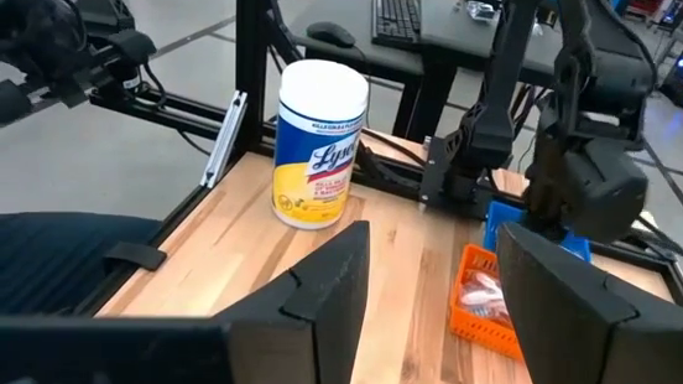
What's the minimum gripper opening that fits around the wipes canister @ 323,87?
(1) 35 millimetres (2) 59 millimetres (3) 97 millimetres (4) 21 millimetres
3
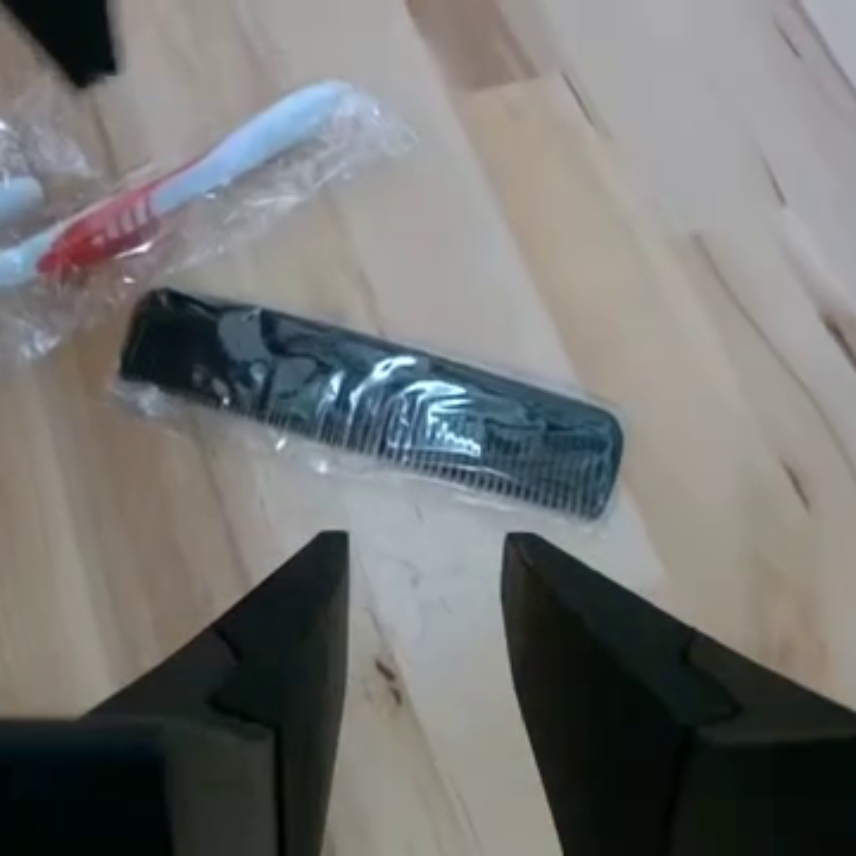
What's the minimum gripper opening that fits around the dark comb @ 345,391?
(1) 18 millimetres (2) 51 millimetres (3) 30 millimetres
3
